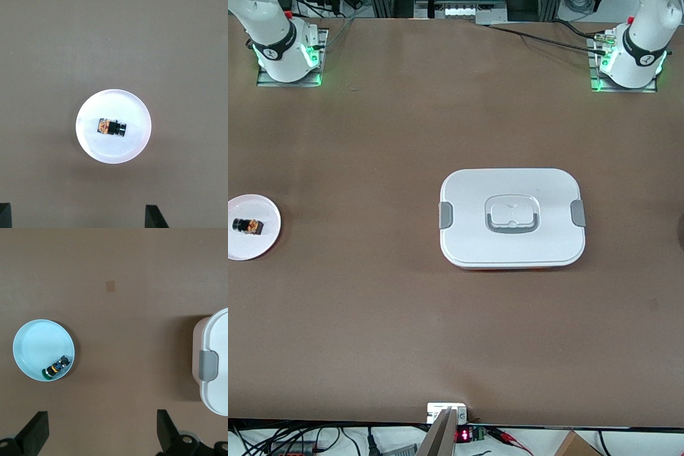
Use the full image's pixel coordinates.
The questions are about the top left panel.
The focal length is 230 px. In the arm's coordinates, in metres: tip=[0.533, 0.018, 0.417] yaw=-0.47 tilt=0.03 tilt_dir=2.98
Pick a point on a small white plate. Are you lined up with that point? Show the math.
Small white plate: at (111, 153)
Spot straight below the gripper: (94, 130)
Offset right in the picture ≈ 0.042 m
Offset up in the picture ≈ -0.061 m
Picture right, in the arm's axes = (cos(yaw), sin(yaw)) = (cos(-0.47), sin(-0.47)) = (0.892, -0.453)
Picture up, in the arm's axes = (-sin(yaw), cos(yaw)) = (0.453, 0.892)
Move = offset right × picture right + offset up × picture up = 0.042 × (0.892, -0.453) + (-0.061) × (0.453, 0.892) = (0.010, -0.073) m
New position = tip + move = (0.533, 0.018) + (0.010, -0.073) = (0.543, -0.055) m
Length of the move = √(0.010² + (-0.073)²) = 0.074 m
Lined up (within 0.02 m)? 0.074 ≥ 0.02, so no
